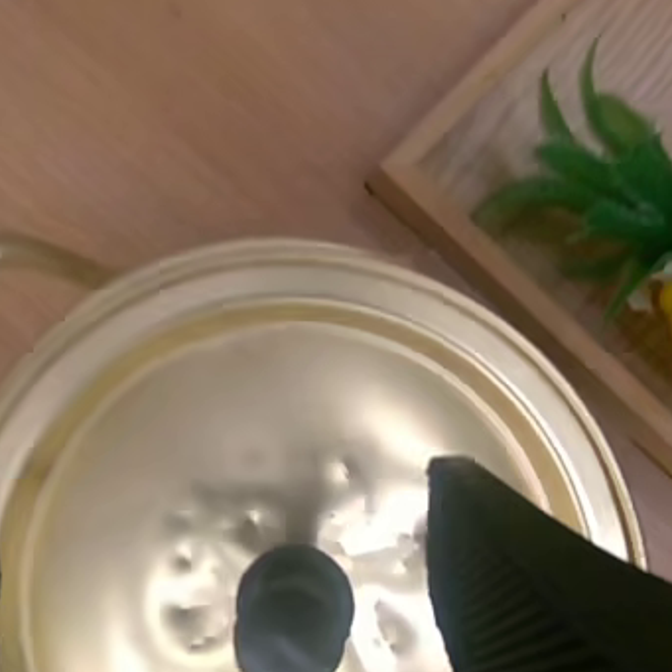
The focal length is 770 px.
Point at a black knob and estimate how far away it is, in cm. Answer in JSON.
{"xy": [296, 602], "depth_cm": 15.7}
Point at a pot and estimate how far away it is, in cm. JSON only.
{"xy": [239, 401], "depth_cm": 19.0}
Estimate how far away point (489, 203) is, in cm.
25.9
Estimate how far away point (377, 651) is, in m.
0.18
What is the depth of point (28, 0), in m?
0.26
